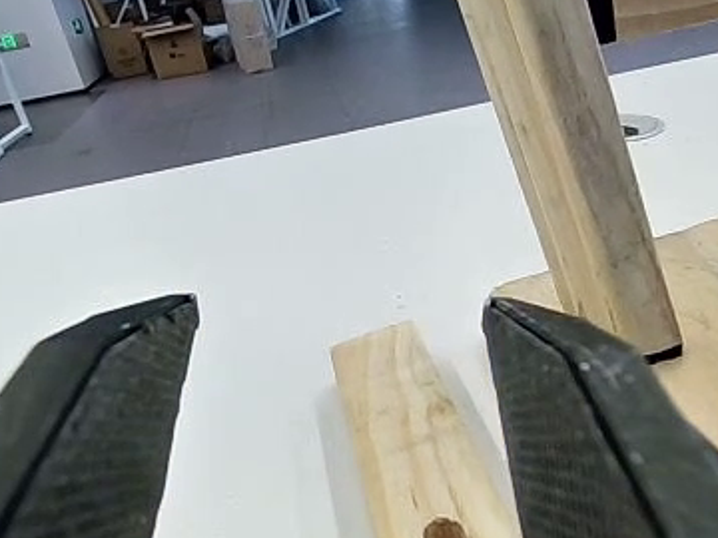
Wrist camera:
Operator: what depth is the surface at (x=607, y=264) at
I need it in centimeters. No need to be exact. Digits only.
Robot: 18
Operator: What's the depth to the surface at (x=429, y=529) (centimeters)? No need to be exact. Digits only.
Robot: 16
Operator: Now find how far the surface at (x=561, y=238) is from the surface at (x=352, y=162). I need it in centimeters. No need to be exact. Digits only.
Robot: 32
Operator: Would you say the surface at (x=352, y=162) or the surface at (x=561, y=238) is farther from the camera?
Robot: surface at (x=352, y=162)
Operator: How much more distant than the surface at (x=250, y=491) is the surface at (x=509, y=279) (centimeters)? No need to be exact. Digits only.
Robot: 10
Operator: I want to know how far the surface at (x=487, y=497) is from the camera. I need it in centimeters. No need to be exact. Digits only.
Robot: 16
Operator: I'm wondering how far the surface at (x=509, y=279) is from the surface at (x=429, y=529). I need it in centimeters. No need to be exact. Digits only.
Robot: 17
